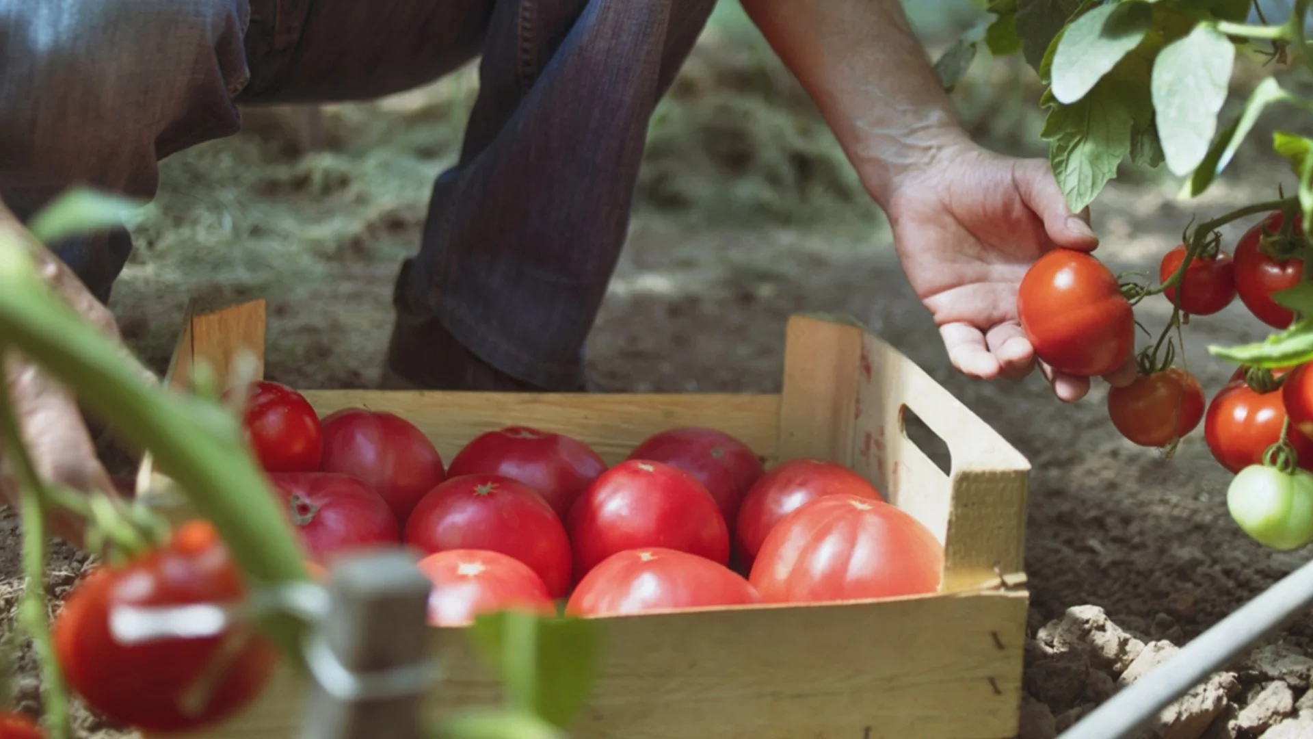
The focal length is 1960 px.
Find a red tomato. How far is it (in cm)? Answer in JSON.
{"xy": [162, 660], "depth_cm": 75.2}
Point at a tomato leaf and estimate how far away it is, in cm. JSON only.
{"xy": [1191, 95], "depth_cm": 105.8}
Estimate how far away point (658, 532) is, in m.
1.239
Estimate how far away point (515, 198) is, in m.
1.550
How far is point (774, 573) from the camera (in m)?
1.202
